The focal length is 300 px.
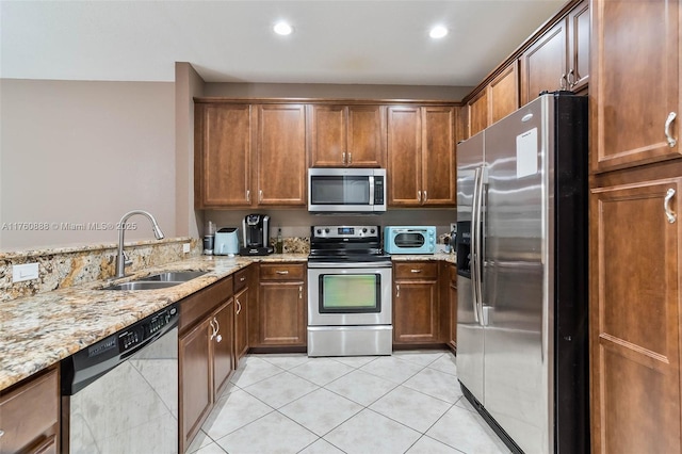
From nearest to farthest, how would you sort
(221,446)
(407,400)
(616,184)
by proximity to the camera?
(616,184), (221,446), (407,400)

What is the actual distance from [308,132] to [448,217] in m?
1.86

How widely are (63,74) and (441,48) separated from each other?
3.88m

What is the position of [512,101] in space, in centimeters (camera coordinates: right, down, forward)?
(134, -98, 236)

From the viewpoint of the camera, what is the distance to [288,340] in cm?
287

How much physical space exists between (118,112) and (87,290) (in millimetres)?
2729

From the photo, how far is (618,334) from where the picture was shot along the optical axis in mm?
1151

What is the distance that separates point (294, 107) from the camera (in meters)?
3.14

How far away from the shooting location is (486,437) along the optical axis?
1757mm

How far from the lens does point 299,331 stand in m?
2.87

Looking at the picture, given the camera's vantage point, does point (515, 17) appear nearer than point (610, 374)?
No

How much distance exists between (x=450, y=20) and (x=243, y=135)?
6.92 feet

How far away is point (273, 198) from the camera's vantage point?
10.3 feet

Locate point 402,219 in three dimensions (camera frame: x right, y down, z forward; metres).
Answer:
(0.71, -0.09, 3.51)

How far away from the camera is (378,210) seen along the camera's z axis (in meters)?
3.11

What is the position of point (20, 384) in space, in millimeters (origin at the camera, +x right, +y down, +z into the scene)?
(-732, 359, 690)

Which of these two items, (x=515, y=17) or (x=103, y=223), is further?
(x=103, y=223)

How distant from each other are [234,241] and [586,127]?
2883mm

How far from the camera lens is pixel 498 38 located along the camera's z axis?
256 cm

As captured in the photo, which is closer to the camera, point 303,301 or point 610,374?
point 610,374

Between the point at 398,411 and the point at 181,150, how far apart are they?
9.54 feet

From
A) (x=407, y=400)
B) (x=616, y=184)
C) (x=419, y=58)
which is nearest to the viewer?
(x=616, y=184)

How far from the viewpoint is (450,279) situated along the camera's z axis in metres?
2.77
